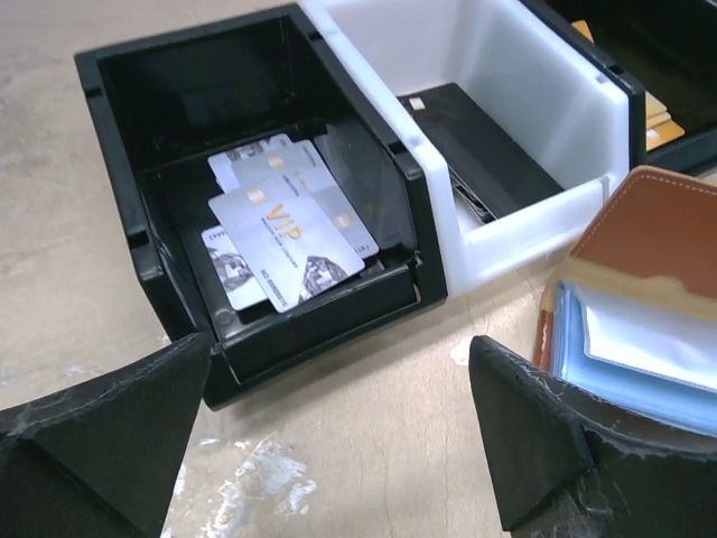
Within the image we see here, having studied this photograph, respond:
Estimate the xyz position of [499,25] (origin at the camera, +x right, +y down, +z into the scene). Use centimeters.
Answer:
(8.1, -14.9, 26.0)

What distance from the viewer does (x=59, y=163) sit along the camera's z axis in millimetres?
281

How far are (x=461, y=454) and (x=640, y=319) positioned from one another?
0.111m

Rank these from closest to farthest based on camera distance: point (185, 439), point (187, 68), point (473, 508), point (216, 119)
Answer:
point (185, 439) < point (473, 508) < point (187, 68) < point (216, 119)

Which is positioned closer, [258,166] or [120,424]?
[120,424]

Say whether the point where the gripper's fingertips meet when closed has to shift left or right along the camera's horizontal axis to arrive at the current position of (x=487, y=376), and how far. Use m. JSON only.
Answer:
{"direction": "right", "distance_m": 0.044}

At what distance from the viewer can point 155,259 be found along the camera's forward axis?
159 millimetres

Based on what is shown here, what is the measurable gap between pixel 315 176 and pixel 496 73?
0.437 ft

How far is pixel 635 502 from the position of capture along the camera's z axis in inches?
2.38

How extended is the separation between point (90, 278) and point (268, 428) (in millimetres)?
133

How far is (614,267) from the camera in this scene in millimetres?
229

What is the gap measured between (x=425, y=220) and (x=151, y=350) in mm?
153

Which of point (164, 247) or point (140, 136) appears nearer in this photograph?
point (164, 247)

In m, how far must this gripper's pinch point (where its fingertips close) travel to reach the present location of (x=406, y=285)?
0.064

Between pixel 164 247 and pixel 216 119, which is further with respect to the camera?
pixel 216 119

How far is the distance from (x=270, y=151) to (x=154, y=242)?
0.133 m

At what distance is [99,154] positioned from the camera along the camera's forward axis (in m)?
0.286

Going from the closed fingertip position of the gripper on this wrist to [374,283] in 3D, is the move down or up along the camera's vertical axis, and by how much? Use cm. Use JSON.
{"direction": "up", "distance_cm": 2.0}

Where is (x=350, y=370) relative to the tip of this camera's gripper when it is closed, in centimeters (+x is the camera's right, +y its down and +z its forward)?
(0.1, 2.5, 7.4)

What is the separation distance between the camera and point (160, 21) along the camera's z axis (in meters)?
0.360

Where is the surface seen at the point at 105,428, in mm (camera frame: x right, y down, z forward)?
(-52, 31, 87)

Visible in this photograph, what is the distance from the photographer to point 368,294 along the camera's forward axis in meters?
0.196

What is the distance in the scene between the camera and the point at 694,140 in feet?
0.817

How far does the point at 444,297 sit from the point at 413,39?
0.586 feet

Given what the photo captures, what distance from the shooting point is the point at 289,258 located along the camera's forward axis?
237 mm

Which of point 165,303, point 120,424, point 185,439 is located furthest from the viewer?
point 165,303

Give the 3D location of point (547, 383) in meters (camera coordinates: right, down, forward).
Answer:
(0.043, 0.026, 0.101)
